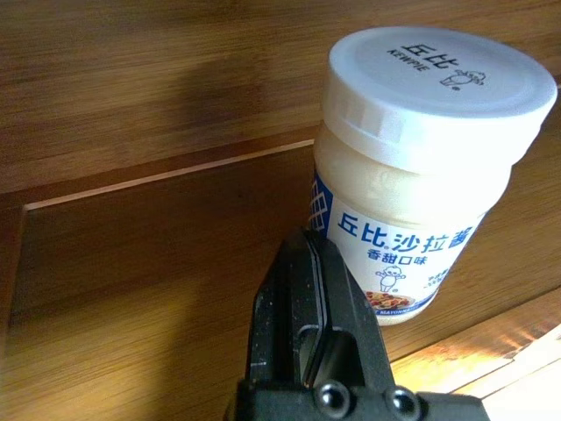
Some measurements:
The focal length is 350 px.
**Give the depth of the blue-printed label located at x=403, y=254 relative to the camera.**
approx. 98 mm

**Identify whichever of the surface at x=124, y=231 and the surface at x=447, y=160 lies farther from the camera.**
the surface at x=124, y=231

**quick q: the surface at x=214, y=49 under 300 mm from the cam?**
yes

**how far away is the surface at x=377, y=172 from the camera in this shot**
approx. 79 mm

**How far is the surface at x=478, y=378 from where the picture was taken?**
approx. 125 mm

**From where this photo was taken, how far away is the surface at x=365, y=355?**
approx. 65 mm

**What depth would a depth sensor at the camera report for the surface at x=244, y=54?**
approx. 181 mm

